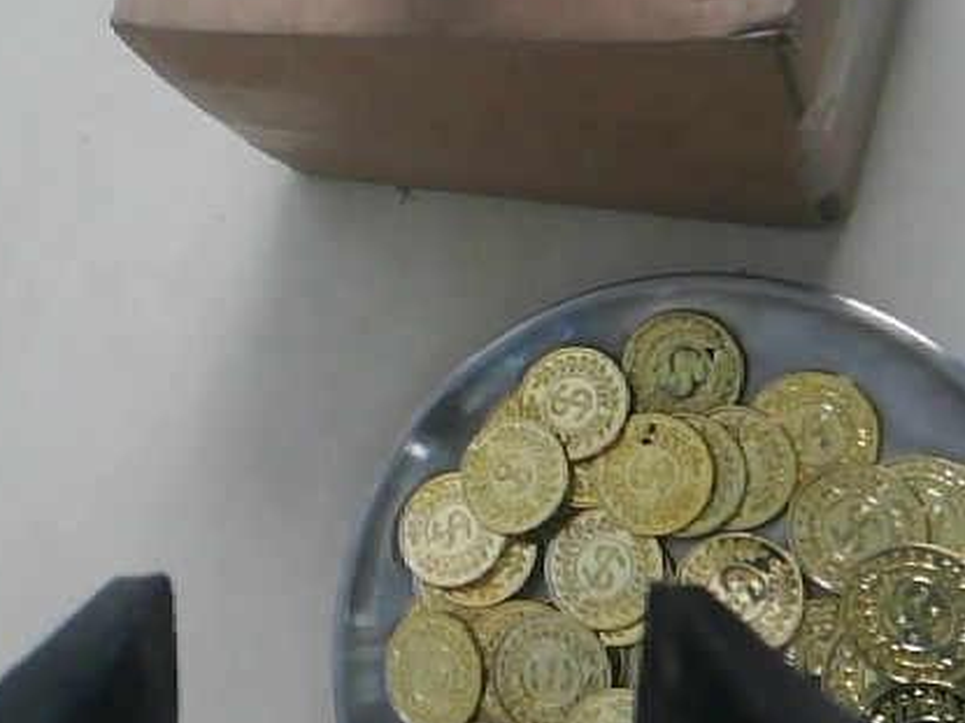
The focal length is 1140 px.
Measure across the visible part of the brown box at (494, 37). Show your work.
Real size ≈ 21.6 cm
Edges: (124, 37), (889, 37)
Apparent size = 889 − 124 = 765 px
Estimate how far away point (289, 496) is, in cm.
40.1
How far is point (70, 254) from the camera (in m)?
0.49
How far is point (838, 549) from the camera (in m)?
0.30
